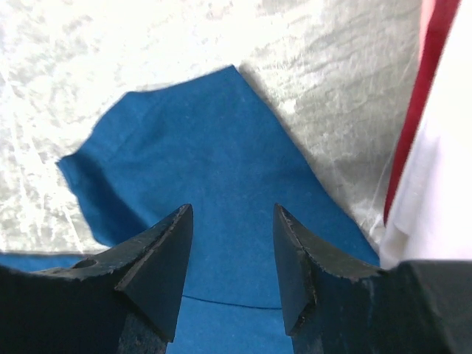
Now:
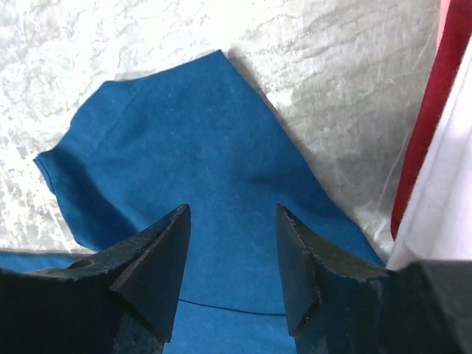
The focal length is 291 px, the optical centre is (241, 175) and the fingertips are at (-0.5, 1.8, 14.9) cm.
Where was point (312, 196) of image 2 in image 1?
[313, 195]
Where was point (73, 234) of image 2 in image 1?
[91, 232]
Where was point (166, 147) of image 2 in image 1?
[180, 151]
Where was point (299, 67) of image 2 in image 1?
[301, 80]
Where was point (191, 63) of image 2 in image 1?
[206, 76]
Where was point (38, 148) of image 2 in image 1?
[59, 153]
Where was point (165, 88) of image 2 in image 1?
[182, 98]
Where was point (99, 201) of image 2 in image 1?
[116, 202]
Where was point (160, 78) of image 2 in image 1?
[178, 89]
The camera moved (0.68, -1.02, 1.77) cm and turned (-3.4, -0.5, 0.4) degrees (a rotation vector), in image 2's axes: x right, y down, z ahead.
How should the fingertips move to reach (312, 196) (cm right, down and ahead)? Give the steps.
Match in image 1: (313, 195)
Lens distortion: small
With the camera's turn undone = (313, 195) rotated by (3.4, 0.5, -0.4) degrees = (316, 177)
Shift in y = 177 − 196 = -19 px
Pixels from centre = 177 − 175 = 2 px
Depth = (focal length × move down − pixels from centre × move ahead) / shift = (291 × (-1.02) − 2 × 1.77) / (-19) = (-296.82 − 3.54) / (-19) = -300.36 / (-19) = 15.8 cm
Right of the camera = (x − centre x) × depth / focal length = (312 − 241) × 15.8 / 291 = 3.9 cm
Down from the camera = (y − centre y) × depth / focal length = (196 − 175) × 15.8 / 291 = 1.1 cm
From the fingertips = (right, down, depth) − fingertips = (3.9, 1.1, 15.8) − (-0.5, 1.8, 14.9) = (4.4, -0.7, 0.9) cm
If I closed now, would that point be between the fingertips? maybe
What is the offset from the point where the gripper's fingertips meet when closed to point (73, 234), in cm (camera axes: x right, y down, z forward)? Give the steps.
Match in image 1: (91, 232)
Lens distortion: small
With the camera's turn undone = (91, 232) rotated by (3.4, 0.5, -0.4) degrees = (96, 215)
Shift in x = 96 − 73 = 23 px
Pixels from centre = 96 − 241 = -145 px
Depth = (focal length × move right − pixels from centre × move ahead) / shift = (291 × 0.68 − (-145) × 1.77) / 23 = (197.88 − (-256.65)) / 23 = 454.53 / 23 = 19.8 cm
Right of the camera ≈ -11.6 cm
Down from the camera ≈ 4.1 cm
From the fingertips = (right, down, depth) − fingertips = (-11.6, 4.1, 19.8) − (-0.5, 1.8, 14.9) = (-11.1, 2.3, 4.9) cm
If I closed now, would that point be between the fingertips? no
